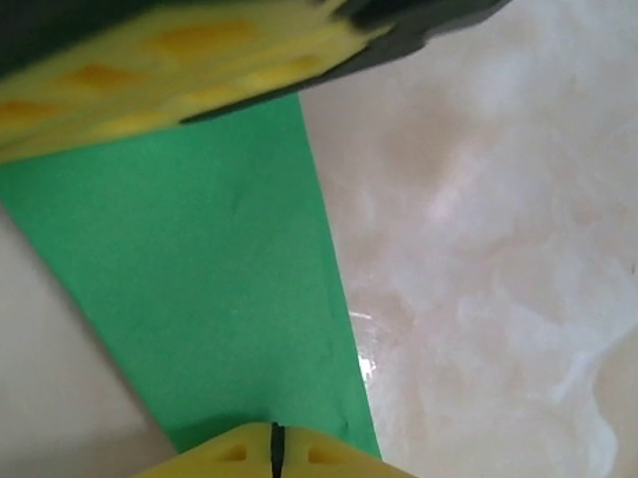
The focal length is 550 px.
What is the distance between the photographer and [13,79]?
4.1cm

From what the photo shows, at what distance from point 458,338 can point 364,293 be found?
0.078 ft

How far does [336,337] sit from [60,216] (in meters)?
0.054

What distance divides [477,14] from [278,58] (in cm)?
2.4

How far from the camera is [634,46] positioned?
157 mm

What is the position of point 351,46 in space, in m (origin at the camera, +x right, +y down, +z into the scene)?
(0.004, -0.022, 0.063)

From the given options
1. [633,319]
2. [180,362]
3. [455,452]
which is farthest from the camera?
[633,319]

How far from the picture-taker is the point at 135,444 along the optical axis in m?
0.086

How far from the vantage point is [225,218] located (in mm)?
98

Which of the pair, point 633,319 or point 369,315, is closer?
point 369,315

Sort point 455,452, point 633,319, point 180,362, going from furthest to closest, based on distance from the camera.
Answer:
point 633,319, point 455,452, point 180,362

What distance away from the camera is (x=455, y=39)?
131 mm

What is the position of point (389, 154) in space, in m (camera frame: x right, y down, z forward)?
(0.015, -0.018, 0.117)

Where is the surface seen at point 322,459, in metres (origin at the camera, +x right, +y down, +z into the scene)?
(0.000, 0.033, 0.080)

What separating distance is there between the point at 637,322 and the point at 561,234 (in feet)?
0.100

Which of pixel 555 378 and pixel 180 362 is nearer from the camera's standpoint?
pixel 180 362

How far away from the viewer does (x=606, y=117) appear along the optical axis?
14.8 cm

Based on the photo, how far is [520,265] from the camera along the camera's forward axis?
0.416 ft

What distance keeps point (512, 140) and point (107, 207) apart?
3.66 inches

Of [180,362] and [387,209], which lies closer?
[180,362]

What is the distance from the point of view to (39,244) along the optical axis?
8.5cm

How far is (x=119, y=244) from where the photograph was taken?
3.53 inches
